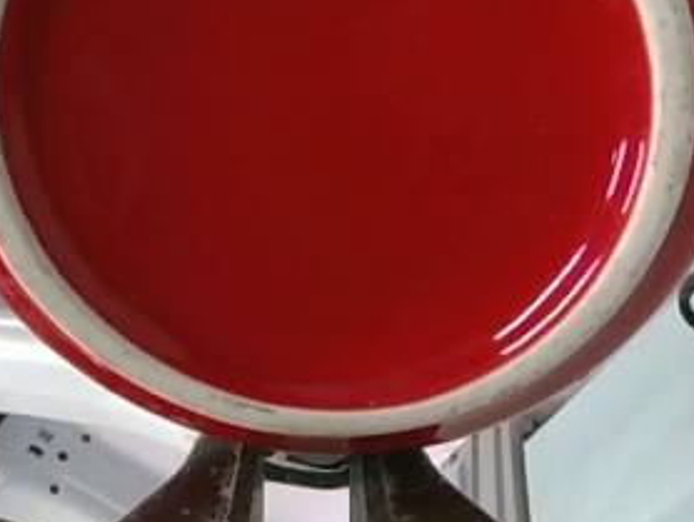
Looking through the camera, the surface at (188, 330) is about 0.109 metres away.
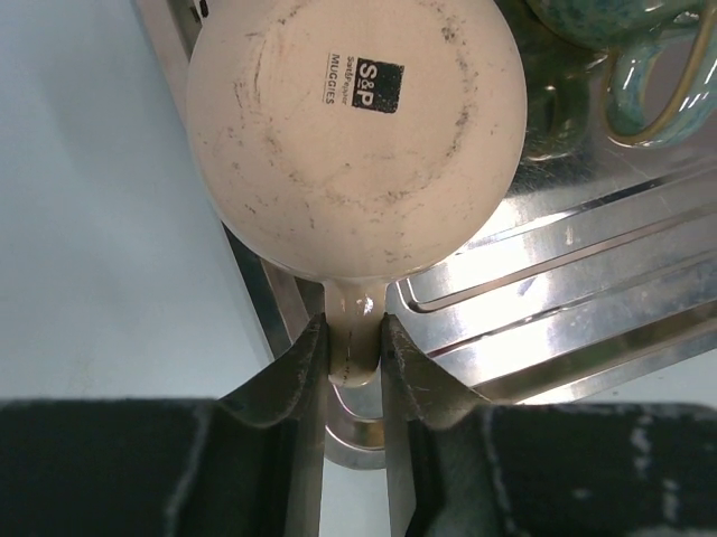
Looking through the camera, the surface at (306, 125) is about 0.098 metres away.
